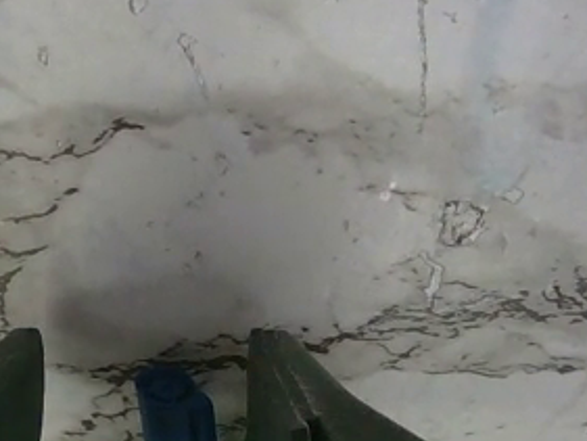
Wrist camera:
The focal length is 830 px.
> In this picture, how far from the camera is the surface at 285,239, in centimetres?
roughly 15.2cm
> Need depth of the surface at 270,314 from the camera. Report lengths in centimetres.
roughly 15.8cm
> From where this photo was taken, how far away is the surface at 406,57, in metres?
roughly 0.143m
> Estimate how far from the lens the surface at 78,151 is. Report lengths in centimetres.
roughly 14.4cm
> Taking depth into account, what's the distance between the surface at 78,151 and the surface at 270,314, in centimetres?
roughly 4.7cm
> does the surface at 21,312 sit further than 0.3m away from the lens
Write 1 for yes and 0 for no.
0
